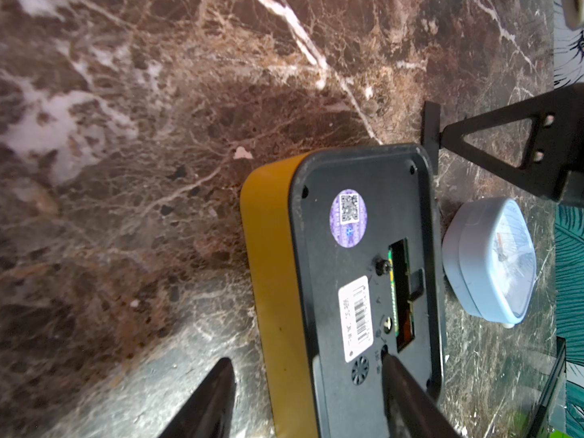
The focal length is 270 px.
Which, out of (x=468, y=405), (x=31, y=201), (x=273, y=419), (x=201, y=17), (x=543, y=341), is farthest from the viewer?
(x=543, y=341)

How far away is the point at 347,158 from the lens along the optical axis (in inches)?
4.28

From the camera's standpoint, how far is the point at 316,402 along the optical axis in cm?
10.3

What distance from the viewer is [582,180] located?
5.68 inches

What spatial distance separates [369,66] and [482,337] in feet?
1.012

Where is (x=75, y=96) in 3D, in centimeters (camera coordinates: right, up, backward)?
(-7.0, 3.7, -9.1)

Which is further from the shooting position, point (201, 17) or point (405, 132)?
point (405, 132)

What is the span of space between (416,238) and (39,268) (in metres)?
0.159

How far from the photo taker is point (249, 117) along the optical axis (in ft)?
0.415

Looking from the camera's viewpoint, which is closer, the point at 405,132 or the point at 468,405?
the point at 405,132

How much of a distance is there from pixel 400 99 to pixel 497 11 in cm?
24.4

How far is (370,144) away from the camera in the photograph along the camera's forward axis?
0.580ft

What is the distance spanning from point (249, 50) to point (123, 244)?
94 mm

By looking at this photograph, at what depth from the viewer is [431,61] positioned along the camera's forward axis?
219mm

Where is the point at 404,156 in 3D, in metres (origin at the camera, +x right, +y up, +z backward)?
(0.057, 0.030, -0.133)

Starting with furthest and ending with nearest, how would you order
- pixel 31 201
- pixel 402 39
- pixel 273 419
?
pixel 402 39
pixel 273 419
pixel 31 201

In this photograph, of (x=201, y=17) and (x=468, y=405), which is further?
(x=468, y=405)

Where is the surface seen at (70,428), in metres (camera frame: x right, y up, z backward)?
(-0.072, -0.065, -0.093)

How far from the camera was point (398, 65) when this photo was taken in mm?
192

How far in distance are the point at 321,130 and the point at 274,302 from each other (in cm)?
9.2

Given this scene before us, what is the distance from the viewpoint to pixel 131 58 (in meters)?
0.099

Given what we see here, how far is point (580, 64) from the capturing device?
19.29 inches

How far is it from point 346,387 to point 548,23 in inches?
26.18
